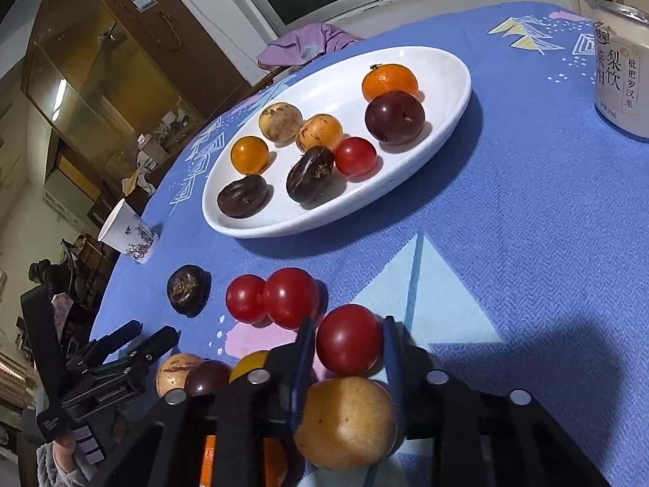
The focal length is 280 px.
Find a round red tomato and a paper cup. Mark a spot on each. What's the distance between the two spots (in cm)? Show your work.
Round red tomato: at (290, 293), depth ≈ 13.7 cm
Paper cup: at (124, 232), depth ≈ 29.4 cm
Gap in the image plane ≈ 28.7 cm
Depth gap = 29.4 - 13.7 = 15.7 cm
Total distance = √(gap in the image plane² + depth gap²) = √(28.7² + 15.7²) = 32.7 cm
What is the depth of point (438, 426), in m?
0.064
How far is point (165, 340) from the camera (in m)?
0.188
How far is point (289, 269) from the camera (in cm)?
14.7
